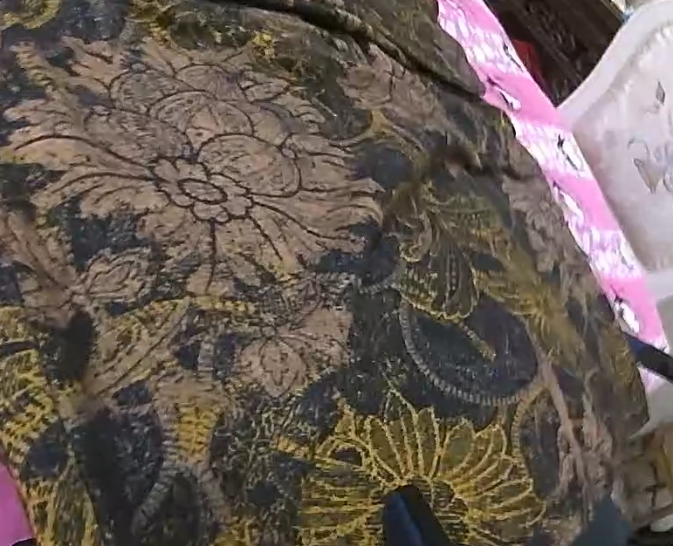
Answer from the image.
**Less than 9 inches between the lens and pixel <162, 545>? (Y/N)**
Y

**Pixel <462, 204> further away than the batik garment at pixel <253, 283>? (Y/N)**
Y

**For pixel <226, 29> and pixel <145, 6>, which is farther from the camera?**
pixel <226, 29>

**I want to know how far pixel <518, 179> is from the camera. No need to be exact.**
approx. 16 inches

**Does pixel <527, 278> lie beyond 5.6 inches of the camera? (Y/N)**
Y

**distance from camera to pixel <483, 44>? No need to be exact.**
approx. 24 inches

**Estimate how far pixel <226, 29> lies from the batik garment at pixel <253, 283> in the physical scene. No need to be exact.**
approx. 5 inches

